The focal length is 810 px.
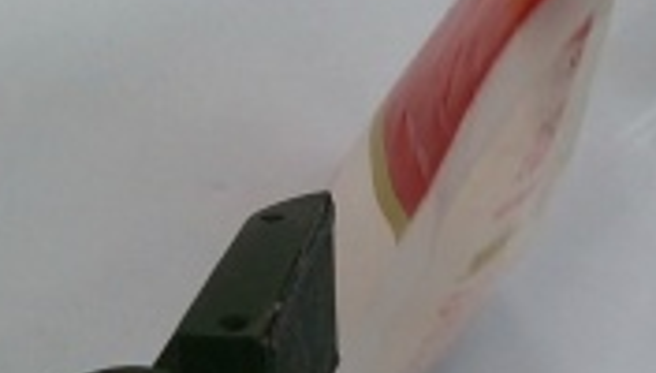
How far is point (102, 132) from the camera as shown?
0.272 meters

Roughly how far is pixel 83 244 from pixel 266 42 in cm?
10.2

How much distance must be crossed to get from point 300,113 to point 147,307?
0.292 ft

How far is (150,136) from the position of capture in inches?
10.83

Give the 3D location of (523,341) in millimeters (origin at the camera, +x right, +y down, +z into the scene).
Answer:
(65, 51, 259)

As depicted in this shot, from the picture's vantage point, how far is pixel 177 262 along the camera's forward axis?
0.827ft

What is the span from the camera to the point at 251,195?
0.885 ft

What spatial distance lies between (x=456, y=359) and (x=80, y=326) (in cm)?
11.2

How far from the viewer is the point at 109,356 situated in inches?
9.17

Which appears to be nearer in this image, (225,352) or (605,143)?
(225,352)

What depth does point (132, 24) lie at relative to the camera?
29.9 cm

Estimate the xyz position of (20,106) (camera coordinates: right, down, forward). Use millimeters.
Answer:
(-95, -25, 272)

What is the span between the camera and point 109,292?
0.797ft

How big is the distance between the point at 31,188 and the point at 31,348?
52 mm

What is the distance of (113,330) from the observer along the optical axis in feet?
0.779

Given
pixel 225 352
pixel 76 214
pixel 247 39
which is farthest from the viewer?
pixel 247 39

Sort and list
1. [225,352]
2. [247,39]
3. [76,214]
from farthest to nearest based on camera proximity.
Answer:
1. [247,39]
2. [76,214]
3. [225,352]

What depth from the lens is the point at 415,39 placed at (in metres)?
0.322

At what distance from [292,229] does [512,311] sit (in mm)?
181

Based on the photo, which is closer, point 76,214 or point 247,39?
point 76,214

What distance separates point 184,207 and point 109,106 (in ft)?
0.144

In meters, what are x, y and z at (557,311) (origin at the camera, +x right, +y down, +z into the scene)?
(0.079, 0.043, 0.268)
